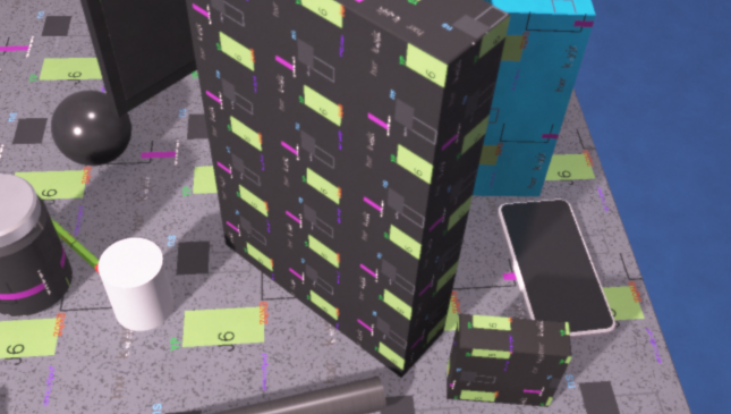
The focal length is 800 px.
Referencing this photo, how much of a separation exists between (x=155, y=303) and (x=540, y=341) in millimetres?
287

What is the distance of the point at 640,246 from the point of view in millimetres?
1490

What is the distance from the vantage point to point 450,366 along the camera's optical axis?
59.2 centimetres

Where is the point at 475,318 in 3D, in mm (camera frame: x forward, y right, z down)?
(559, 77, 78)

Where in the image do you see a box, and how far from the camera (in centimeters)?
[532,67], 61.7 centimeters

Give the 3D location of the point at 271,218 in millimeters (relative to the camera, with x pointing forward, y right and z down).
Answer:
(599, -69, 8)

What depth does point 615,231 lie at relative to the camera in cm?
71.3

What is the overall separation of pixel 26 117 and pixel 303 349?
1.202 feet

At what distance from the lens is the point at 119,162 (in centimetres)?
74.5

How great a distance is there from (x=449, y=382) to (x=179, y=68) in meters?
0.307

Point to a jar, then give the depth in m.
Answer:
(8, 244), 0.573 m

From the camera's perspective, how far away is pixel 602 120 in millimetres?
1707

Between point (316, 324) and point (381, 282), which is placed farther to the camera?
point (316, 324)

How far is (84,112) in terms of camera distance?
0.694 m

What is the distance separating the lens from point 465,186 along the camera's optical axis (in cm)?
49.0

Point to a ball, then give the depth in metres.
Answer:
[90, 128], 0.693 metres

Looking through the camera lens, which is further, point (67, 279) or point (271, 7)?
point (67, 279)

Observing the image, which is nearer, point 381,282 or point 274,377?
point 381,282

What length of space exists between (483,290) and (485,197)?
103 mm

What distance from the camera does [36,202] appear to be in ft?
1.922
